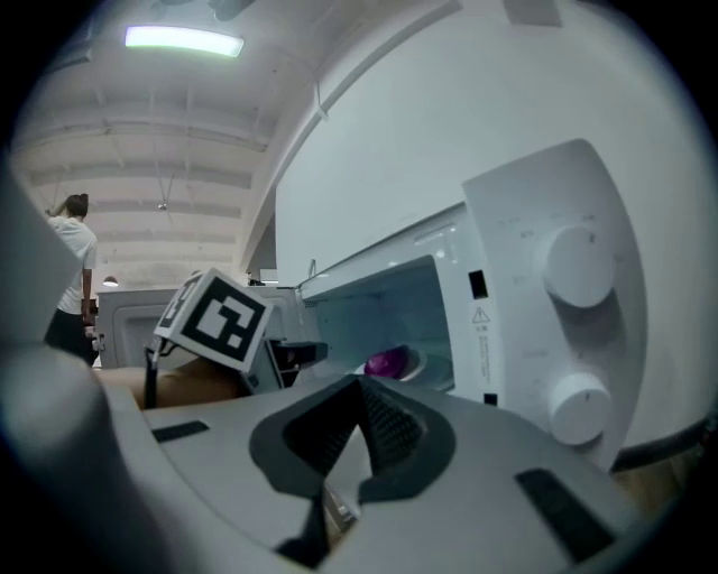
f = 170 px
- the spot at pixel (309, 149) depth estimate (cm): 108.5
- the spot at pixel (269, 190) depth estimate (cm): 167.5
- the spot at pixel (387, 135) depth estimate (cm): 56.1
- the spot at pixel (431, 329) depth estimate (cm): 41.9
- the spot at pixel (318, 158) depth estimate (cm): 97.3
